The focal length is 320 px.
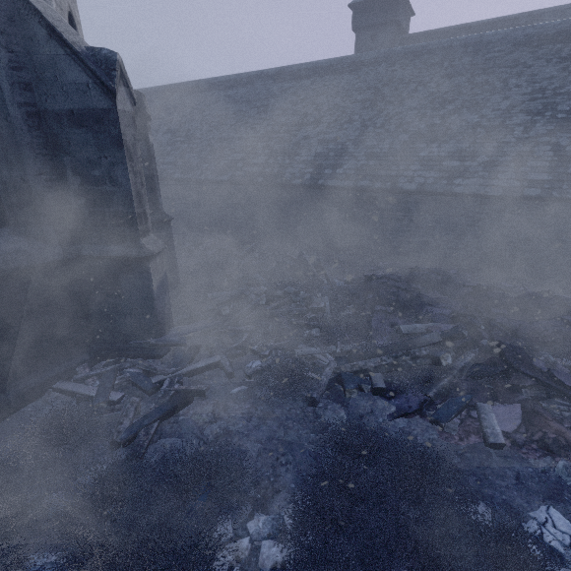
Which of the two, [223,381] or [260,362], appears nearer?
[223,381]

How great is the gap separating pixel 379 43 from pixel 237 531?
32.4 m

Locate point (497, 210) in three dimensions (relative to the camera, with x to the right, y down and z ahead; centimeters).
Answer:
(712, -252, 1049)

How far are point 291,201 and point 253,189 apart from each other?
2.22m

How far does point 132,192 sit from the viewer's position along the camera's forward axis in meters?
5.43

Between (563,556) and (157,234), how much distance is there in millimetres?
9564

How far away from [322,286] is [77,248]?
6567mm

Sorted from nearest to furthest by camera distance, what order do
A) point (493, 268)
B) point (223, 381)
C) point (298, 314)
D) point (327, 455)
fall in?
1. point (327, 455)
2. point (223, 381)
3. point (298, 314)
4. point (493, 268)

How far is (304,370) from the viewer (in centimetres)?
577

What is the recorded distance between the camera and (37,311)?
5.38 meters

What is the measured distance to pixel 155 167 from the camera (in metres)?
8.41

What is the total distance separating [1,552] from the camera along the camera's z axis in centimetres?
317

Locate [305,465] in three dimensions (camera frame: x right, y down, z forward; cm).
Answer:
(28, 246, 429)

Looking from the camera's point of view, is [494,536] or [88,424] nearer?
[494,536]

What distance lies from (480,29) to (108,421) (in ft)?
106

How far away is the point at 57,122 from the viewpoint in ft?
16.7

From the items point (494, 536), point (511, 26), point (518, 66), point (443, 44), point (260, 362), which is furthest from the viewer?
point (511, 26)

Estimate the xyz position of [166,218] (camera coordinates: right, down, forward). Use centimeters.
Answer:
(-329, -187, 882)

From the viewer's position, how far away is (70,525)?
134 inches

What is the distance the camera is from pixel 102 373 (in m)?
5.89

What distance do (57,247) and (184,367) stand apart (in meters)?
3.08

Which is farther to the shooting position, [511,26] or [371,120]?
[511,26]

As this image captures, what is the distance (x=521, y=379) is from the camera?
5.37 meters
